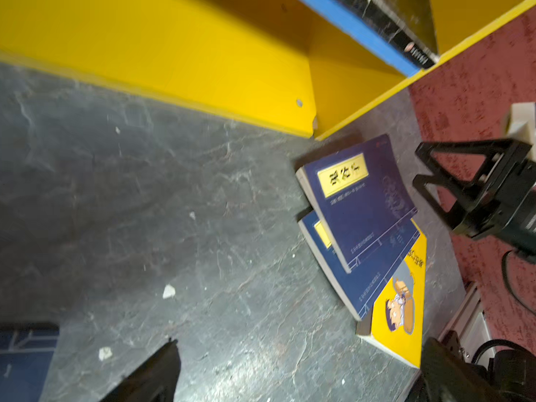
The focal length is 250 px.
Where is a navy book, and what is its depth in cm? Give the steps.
Pixel: (351, 183)
Edges: (339, 151), (382, 236)
Span in pixels = sqrt((382 - 339)^2 + (236 - 151)^2) = 95 px
Real span: about 12.5 cm
Depth = focal length * real span / span in pixels = 250 * 12.5 / 95 = 32.9 cm
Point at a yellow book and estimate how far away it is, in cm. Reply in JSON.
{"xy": [389, 328], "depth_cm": 33.3}
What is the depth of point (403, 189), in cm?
39.6
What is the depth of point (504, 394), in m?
0.302
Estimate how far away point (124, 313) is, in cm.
16.8
